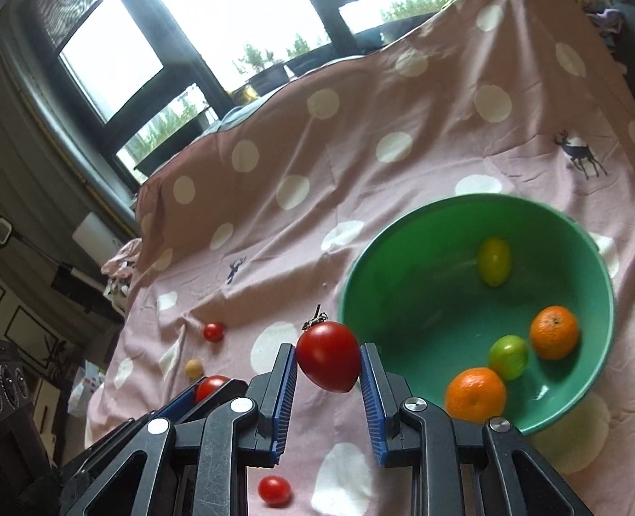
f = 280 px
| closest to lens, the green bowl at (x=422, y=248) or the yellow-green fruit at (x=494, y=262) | yellow-green fruit |
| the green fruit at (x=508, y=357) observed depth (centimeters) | 15.4 |
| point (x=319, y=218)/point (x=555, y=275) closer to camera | point (x=555, y=275) |
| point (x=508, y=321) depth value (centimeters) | 20.5 |
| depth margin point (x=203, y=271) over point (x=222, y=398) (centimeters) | 41.6 |
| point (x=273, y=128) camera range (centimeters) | 54.8 |
